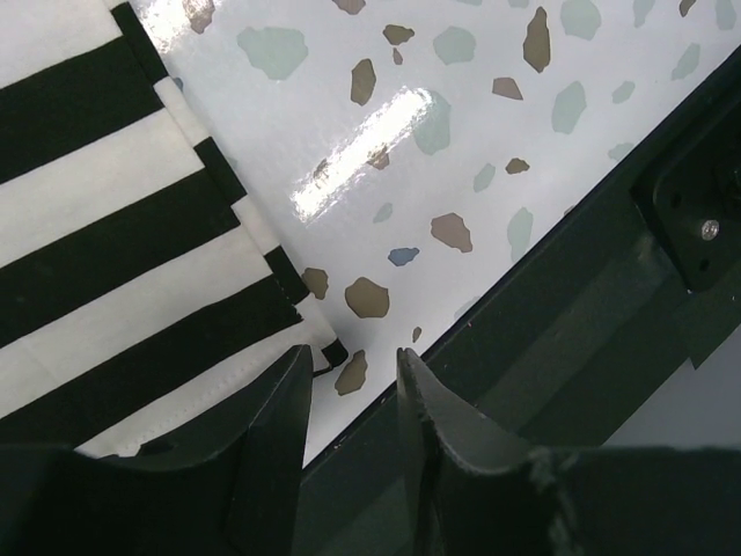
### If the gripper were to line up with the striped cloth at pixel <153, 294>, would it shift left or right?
Left, no doubt.

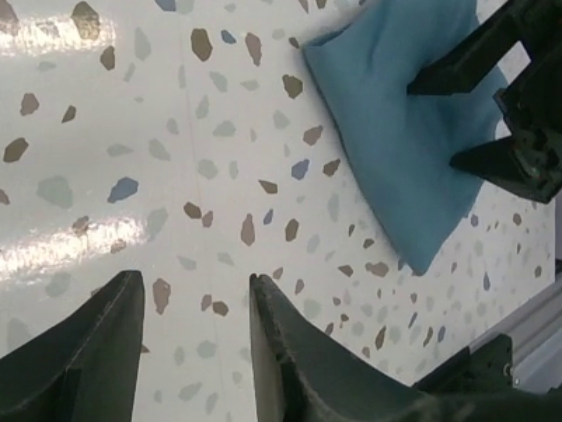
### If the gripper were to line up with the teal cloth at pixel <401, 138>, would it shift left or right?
Right, no doubt.

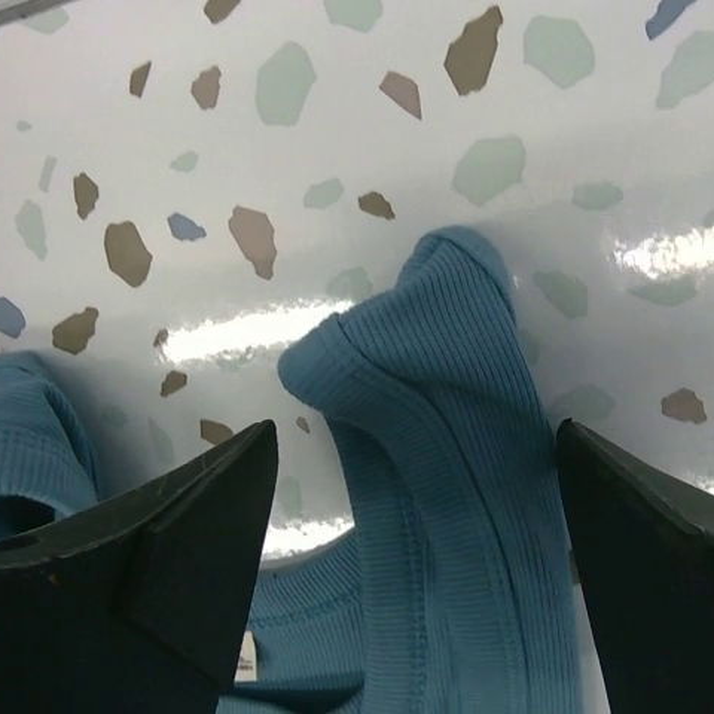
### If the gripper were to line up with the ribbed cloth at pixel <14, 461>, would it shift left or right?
Left, no doubt.

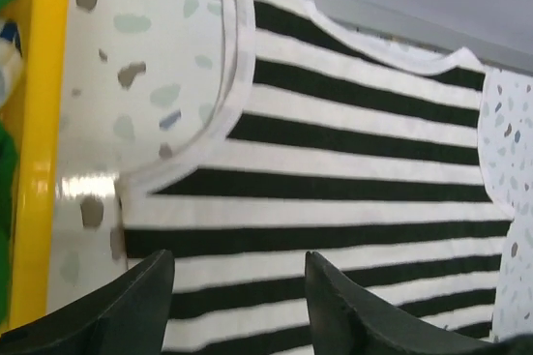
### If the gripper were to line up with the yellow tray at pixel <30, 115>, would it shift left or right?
Left, no doubt.

